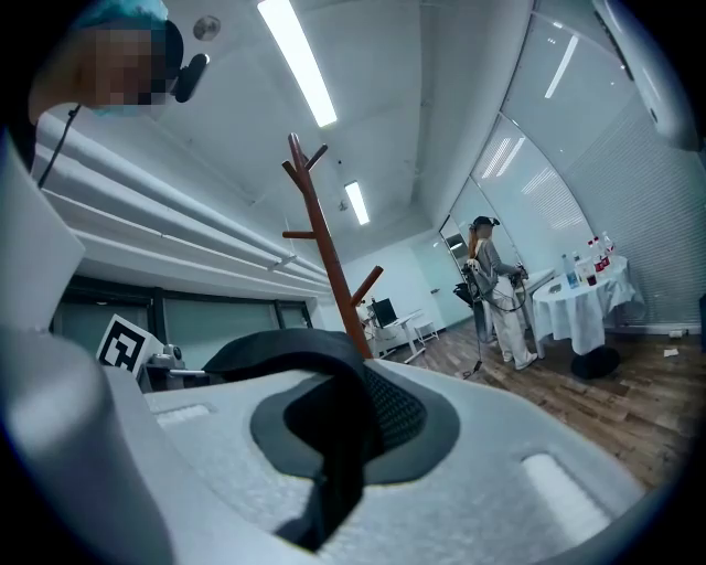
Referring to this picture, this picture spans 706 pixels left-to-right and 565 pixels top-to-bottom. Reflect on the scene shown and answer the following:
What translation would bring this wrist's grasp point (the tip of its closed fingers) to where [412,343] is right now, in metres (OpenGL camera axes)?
(1.115, -1.194, -2.911)

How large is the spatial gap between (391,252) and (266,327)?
11.223 ft

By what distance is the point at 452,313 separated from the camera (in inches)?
146.84

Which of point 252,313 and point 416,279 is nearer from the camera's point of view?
point 252,313

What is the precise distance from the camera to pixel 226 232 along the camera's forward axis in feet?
3.606

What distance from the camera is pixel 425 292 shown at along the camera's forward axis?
3968 mm

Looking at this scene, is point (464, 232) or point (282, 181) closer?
point (282, 181)

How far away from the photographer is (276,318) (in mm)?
2498

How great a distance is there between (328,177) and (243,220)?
158.1cm

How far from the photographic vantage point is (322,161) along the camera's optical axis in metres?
2.294

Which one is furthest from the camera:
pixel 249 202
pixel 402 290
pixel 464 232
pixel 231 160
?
pixel 402 290

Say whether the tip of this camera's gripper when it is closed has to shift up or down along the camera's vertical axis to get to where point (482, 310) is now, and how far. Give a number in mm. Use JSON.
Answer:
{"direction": "down", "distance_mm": 285}

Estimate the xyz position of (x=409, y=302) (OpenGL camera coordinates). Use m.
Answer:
(1.370, -0.585, -4.013)

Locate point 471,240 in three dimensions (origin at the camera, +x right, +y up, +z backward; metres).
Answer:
(1.273, 0.431, -1.578)

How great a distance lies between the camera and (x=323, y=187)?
9.195 feet

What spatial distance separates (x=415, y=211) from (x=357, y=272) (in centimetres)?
240.1

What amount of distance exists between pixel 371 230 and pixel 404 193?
1327 mm

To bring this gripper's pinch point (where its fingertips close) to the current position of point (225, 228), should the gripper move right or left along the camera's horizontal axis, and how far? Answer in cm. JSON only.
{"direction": "left", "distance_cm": 99.0}

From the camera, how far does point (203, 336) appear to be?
4.212ft

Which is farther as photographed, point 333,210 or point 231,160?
point 333,210

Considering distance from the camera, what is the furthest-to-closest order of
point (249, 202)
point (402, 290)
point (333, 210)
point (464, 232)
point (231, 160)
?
point (402, 290) → point (333, 210) → point (464, 232) → point (249, 202) → point (231, 160)

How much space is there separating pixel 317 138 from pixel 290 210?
4.683 ft

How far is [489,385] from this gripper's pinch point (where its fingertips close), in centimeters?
203.7

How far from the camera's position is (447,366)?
6.877ft

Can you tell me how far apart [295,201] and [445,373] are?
145.47 inches

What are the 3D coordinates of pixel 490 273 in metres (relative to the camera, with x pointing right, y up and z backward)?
(1.333, 0.063, -1.377)

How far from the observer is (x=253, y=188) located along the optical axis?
2163 millimetres
